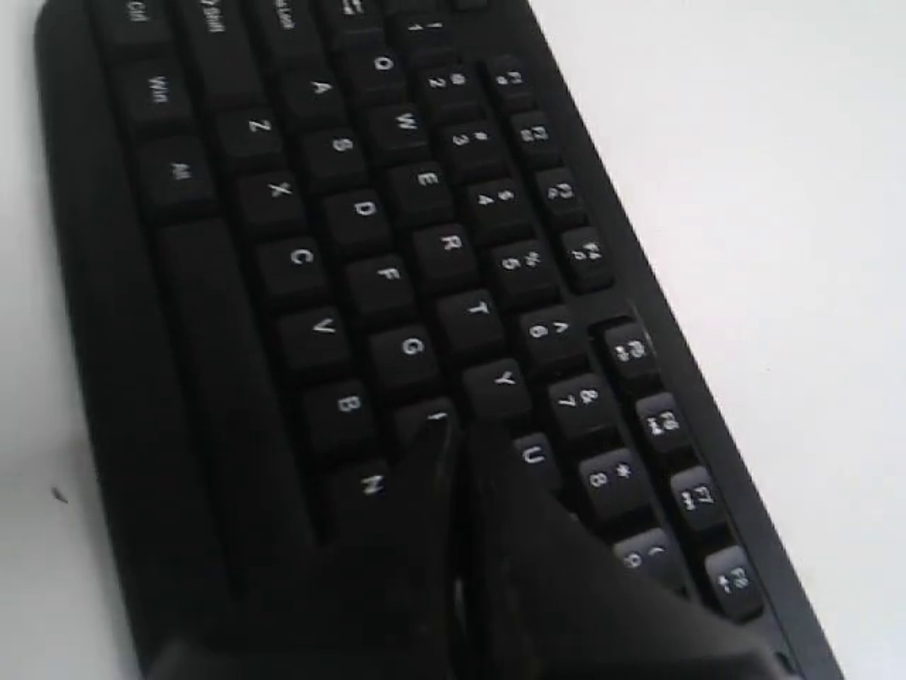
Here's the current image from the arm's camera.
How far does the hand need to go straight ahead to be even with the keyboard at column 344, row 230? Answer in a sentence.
The fingertips would come level with the keyboard after a forward move of 68 mm.
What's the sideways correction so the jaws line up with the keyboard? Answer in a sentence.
The TCP must translate sideways to align with the keyboard, by 27 mm left.
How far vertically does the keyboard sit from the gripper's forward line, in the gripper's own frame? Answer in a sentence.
The TCP, moving up or down in the tool frame to center on the keyboard, needs to go 32 mm up.
